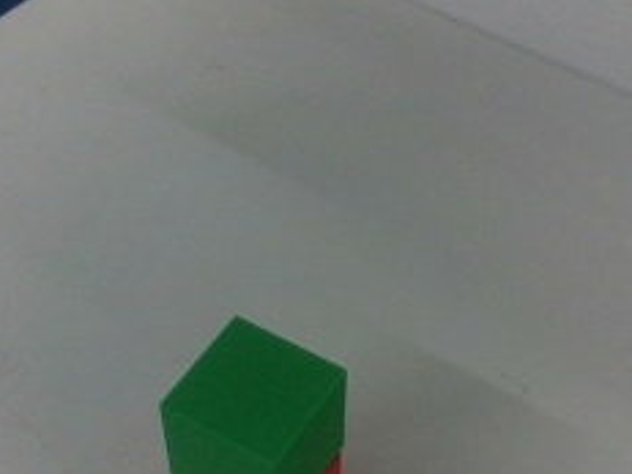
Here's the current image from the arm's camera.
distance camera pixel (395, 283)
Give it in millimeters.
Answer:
Somewhere near 616 millimeters.
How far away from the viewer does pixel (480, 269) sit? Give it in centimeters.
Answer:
Roughly 62.4 centimeters.
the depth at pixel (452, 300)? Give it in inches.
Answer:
24.1 inches, roughly.
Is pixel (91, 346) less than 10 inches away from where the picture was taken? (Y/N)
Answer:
N
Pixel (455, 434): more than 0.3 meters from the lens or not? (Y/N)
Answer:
Y
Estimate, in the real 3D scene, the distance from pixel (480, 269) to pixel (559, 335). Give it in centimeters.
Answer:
roughly 5.3 centimeters
